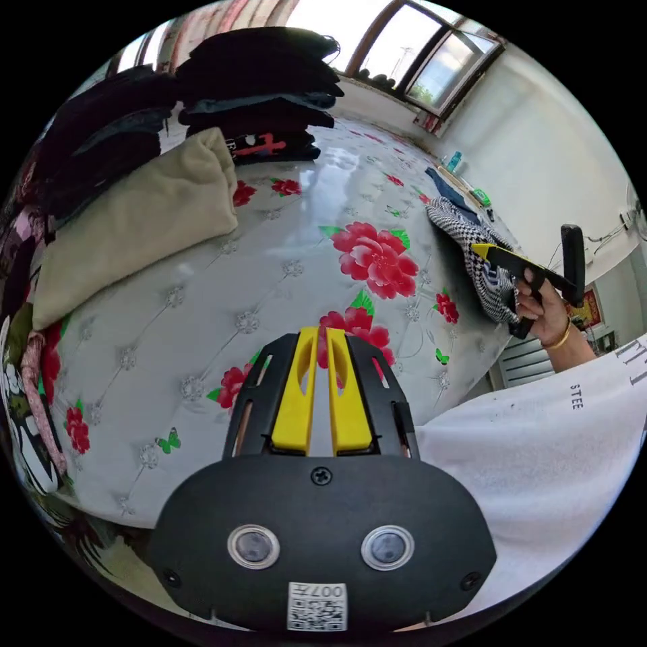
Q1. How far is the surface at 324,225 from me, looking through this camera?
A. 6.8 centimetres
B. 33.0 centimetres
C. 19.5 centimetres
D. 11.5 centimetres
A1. B

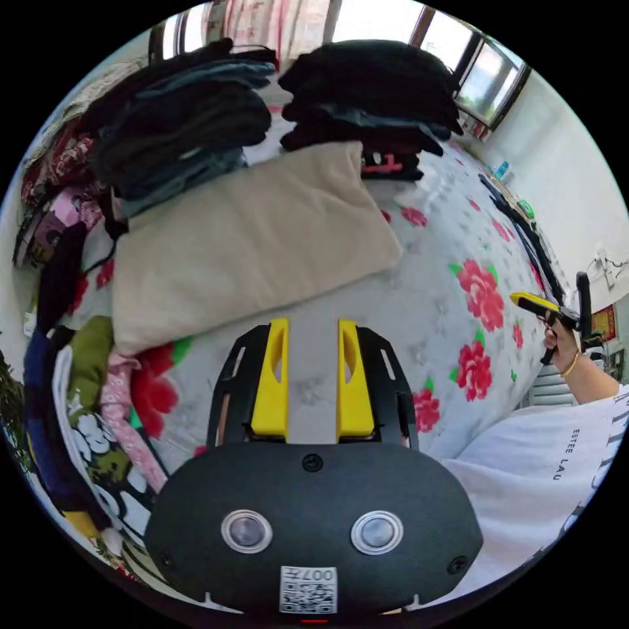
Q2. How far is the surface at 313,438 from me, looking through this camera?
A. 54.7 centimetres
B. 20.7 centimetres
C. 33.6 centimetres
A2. B

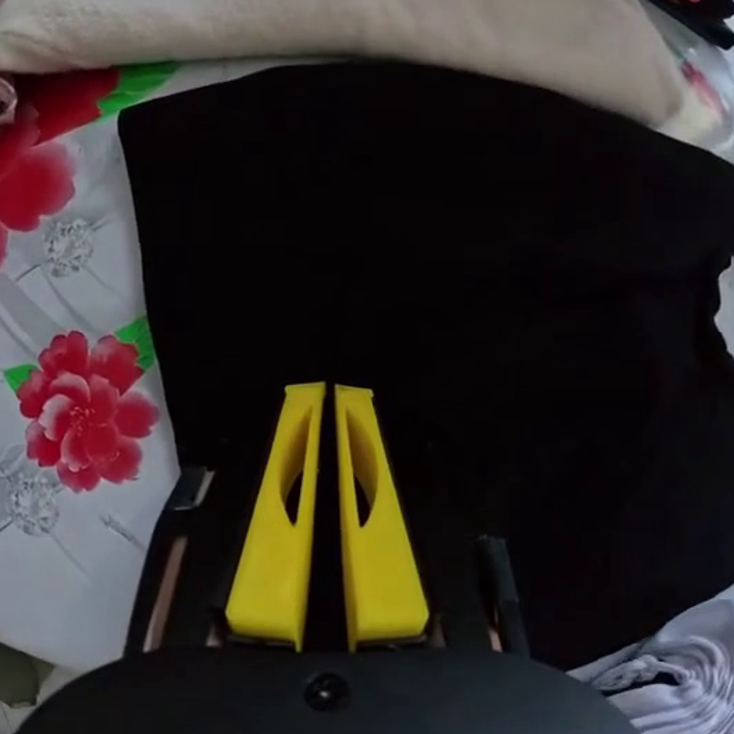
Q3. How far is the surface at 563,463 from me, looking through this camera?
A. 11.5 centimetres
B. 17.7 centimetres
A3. B

